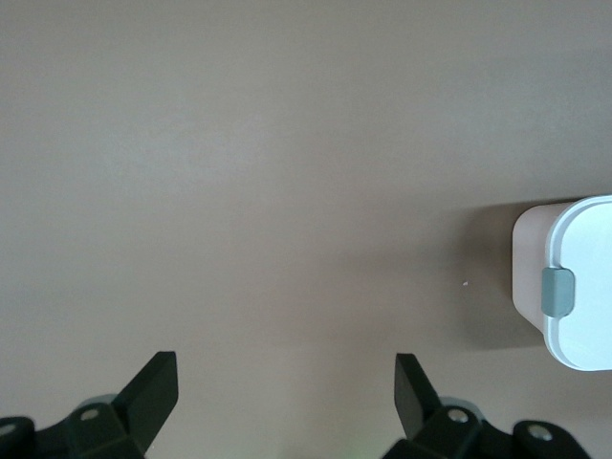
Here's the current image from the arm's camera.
<question>How far away from the viewer does the surface at column 51, row 162 sit? Tell me briefly.</question>
<answer>58.7 cm or so.</answer>
<question>Check: the surface at column 299, row 431 nearer than 40 cm to camera?</question>
<answer>Nope</answer>
<question>distance camera the surface at column 466, row 336
Tell me briefly.</question>
<answer>I'd estimate 63.5 cm.</answer>
<question>Between the surface at column 360, row 126 and the surface at column 448, row 417, which is nearer the lens? Tell me briefly.</question>
<answer>It's the surface at column 448, row 417.</answer>
<question>how far away is the surface at column 245, row 294 from the surface at column 51, row 162
Tell me briefly.</question>
<answer>Close to 37.5 cm.</answer>
<question>How far does the camera sit from the surface at column 245, row 294? Tell me briefly.</question>
<answer>Roughly 62.1 cm.</answer>
<question>Report the depth value at the surface at column 102, row 125. Tell me briefly.</question>
<answer>About 58.0 cm.</answer>
<question>what's the real distance the surface at column 466, row 336 to the surface at column 448, row 417
Tell me briefly.</question>
<answer>Close to 59.2 cm.</answer>
